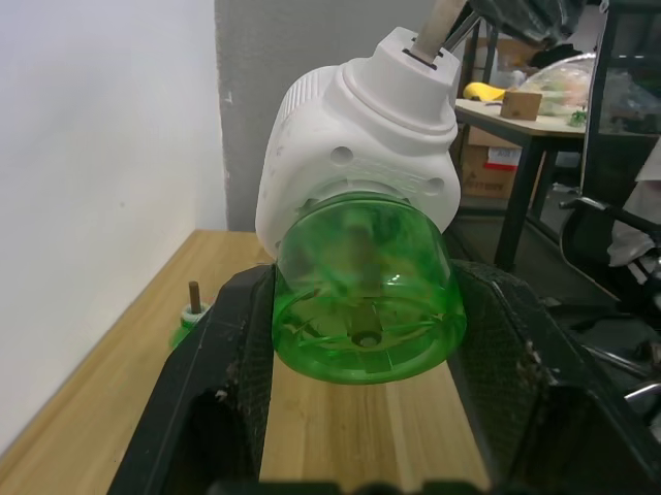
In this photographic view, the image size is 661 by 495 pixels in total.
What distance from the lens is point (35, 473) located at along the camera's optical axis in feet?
0.766

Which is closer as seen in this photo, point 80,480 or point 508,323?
point 508,323

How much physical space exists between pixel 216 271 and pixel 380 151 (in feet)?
1.276

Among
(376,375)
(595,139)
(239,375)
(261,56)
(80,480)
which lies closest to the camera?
(239,375)

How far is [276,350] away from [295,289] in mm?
17

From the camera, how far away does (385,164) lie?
3.66 inches

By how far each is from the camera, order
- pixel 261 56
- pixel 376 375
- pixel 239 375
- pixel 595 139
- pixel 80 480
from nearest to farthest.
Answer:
pixel 239 375
pixel 376 375
pixel 80 480
pixel 261 56
pixel 595 139

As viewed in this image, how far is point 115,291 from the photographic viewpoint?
0.355 meters

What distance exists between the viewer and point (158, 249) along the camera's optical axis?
43.7 centimetres

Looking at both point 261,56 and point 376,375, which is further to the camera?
point 261,56

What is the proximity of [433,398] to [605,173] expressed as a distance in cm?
88.3

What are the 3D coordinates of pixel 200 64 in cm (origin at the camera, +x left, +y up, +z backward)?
(16.4, 23.3, -50.8)

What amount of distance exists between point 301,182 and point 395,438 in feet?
0.751

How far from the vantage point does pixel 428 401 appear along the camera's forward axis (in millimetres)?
298

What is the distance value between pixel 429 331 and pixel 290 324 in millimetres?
28

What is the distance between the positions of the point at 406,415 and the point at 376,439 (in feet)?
0.102

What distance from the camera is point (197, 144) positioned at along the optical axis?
1.733 ft

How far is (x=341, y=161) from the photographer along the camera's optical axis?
0.301 ft

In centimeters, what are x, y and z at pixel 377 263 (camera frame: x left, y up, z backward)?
(-0.9, -0.3, -8.0)

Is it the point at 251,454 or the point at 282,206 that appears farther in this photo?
the point at 282,206

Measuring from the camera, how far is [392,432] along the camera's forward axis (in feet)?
0.893

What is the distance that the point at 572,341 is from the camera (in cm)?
6.3

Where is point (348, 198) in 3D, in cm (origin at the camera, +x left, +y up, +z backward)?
(-0.4, 1.1, -8.6)
